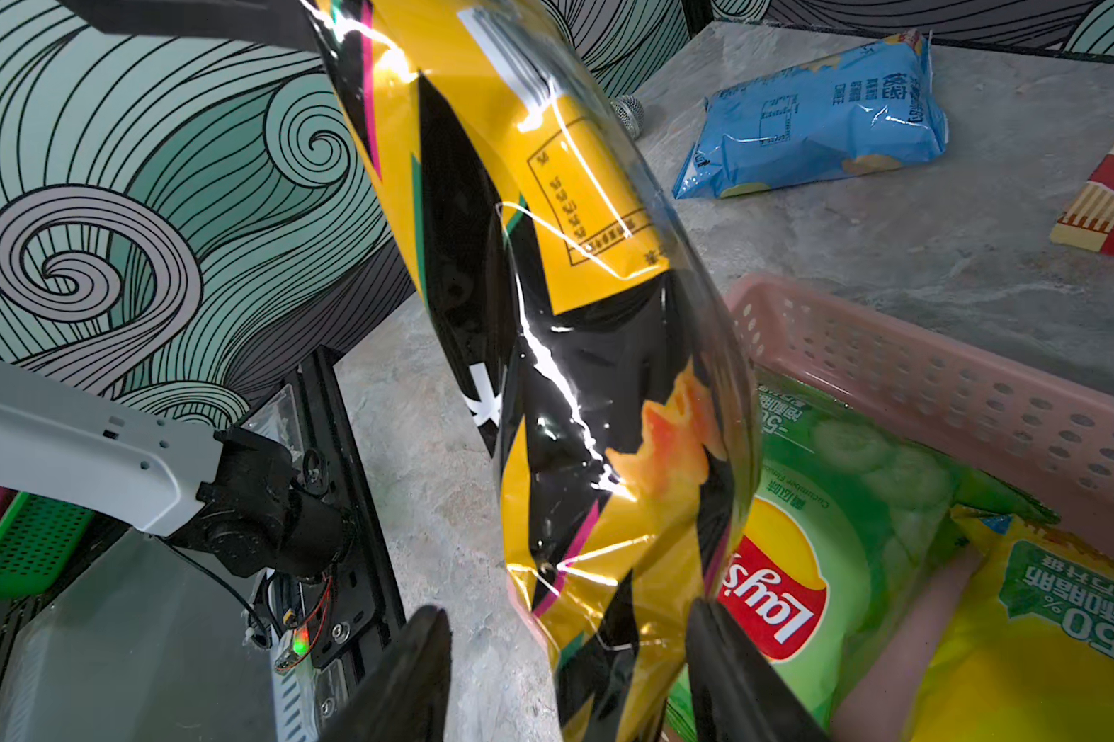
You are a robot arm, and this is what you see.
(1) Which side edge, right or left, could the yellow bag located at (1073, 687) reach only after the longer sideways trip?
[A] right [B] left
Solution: [B]
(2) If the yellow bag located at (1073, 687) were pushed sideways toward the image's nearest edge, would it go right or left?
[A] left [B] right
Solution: [B]
